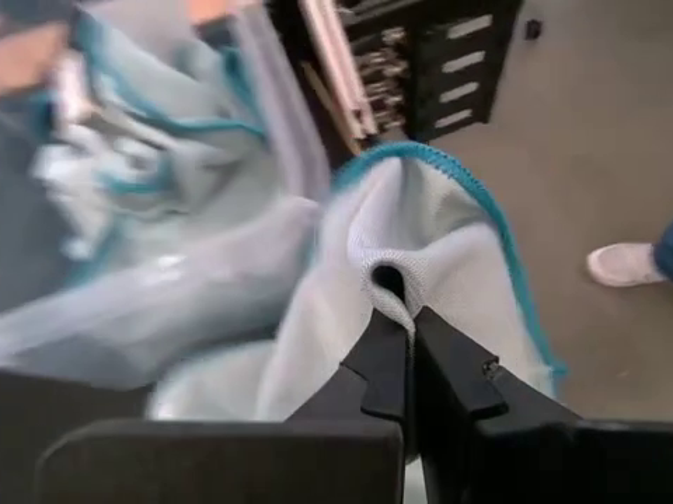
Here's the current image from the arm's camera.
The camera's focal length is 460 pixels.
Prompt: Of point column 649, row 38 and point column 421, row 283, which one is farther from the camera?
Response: point column 649, row 38

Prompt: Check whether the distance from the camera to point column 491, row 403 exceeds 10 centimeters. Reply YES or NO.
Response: NO

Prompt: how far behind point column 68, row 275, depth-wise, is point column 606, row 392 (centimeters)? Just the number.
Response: 70.8

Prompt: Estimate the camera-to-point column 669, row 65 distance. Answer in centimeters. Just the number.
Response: 137.0

